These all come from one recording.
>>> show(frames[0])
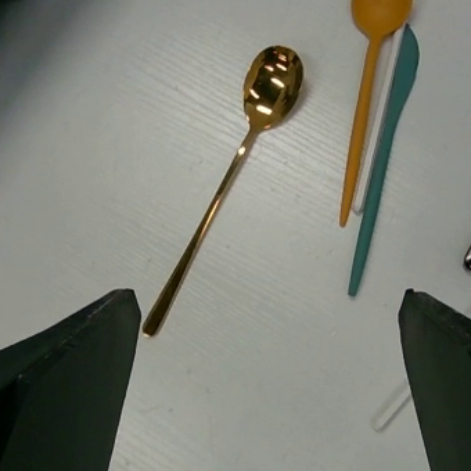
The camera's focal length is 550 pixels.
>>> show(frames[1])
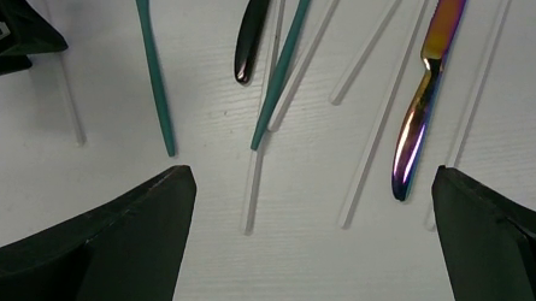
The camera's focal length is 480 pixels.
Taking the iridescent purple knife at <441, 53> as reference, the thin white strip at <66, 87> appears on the left side in the photo.
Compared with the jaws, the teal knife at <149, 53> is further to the left in the image.
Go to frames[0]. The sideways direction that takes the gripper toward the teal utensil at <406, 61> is right.
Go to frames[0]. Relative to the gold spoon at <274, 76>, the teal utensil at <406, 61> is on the right in the image.
